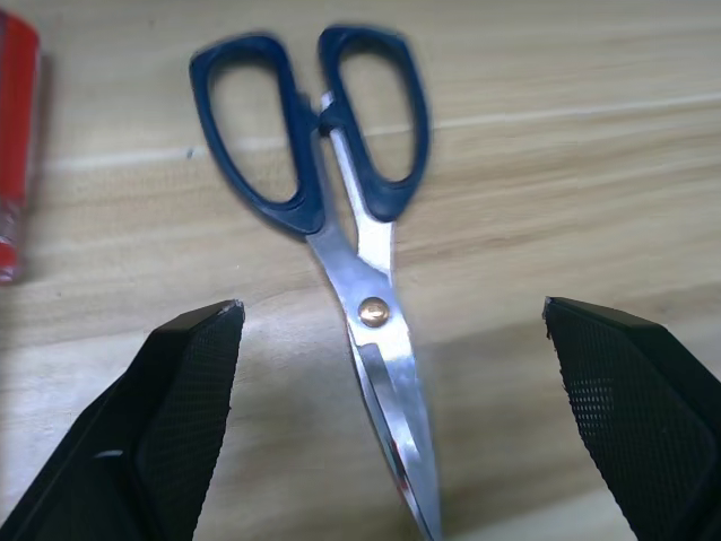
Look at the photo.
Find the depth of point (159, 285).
5.6 in.
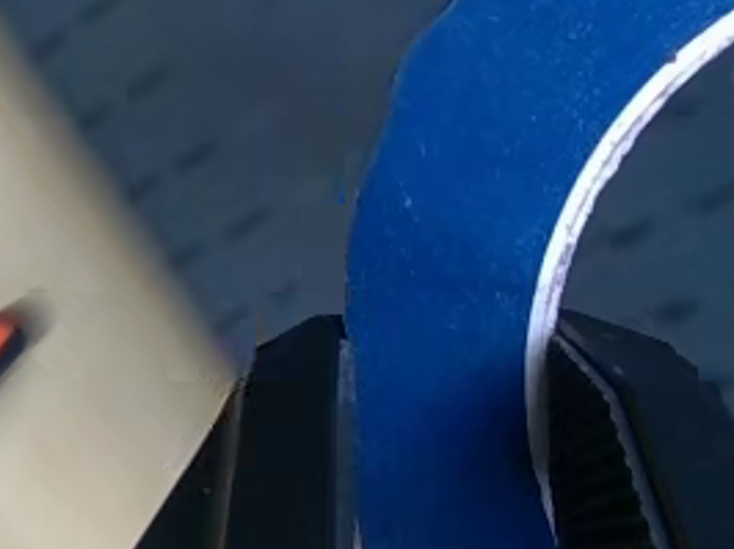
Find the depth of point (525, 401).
3.8 in.
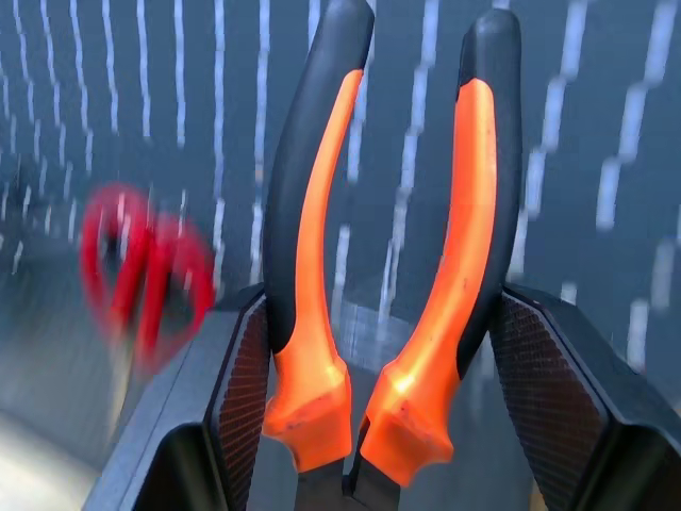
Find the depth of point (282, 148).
3.3 in.
